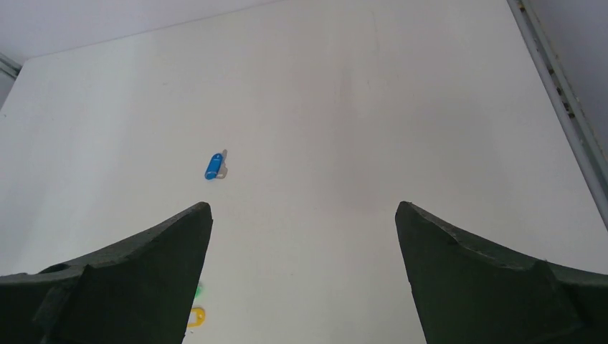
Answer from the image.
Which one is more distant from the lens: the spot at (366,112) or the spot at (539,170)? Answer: the spot at (366,112)
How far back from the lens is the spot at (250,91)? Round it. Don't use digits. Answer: fifty-six centimetres
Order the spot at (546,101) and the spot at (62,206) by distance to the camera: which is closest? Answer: the spot at (546,101)
